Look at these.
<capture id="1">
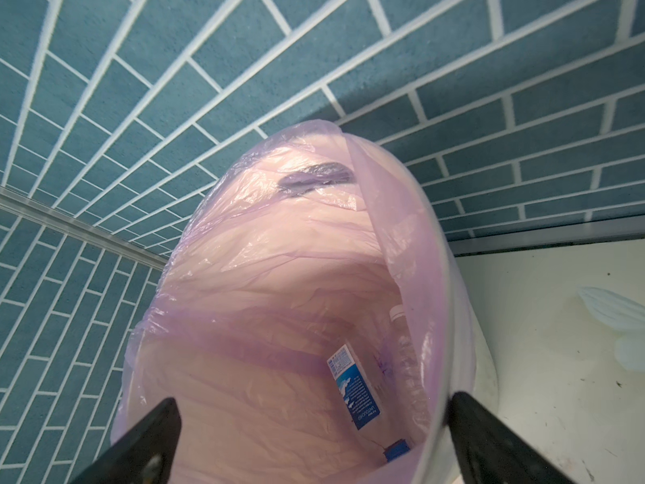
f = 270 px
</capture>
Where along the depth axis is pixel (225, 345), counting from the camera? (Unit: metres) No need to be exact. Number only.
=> 0.30
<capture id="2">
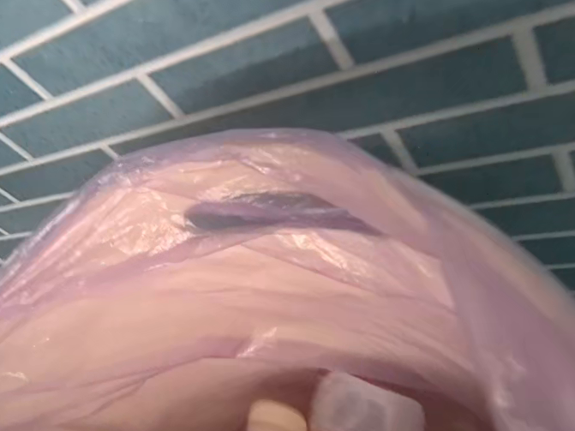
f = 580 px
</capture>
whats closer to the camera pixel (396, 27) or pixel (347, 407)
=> pixel (396, 27)
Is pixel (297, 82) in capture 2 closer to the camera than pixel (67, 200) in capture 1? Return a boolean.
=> true
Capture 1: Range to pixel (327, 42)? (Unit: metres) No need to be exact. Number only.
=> 0.22
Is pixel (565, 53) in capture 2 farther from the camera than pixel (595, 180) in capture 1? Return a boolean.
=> false
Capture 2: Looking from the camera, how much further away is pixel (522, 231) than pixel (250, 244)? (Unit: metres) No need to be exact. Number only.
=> 0.12
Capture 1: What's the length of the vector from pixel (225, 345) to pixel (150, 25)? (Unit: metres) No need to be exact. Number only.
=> 0.29
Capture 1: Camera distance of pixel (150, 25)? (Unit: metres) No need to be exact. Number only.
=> 0.23
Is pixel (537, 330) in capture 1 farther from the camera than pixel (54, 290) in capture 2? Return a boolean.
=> true
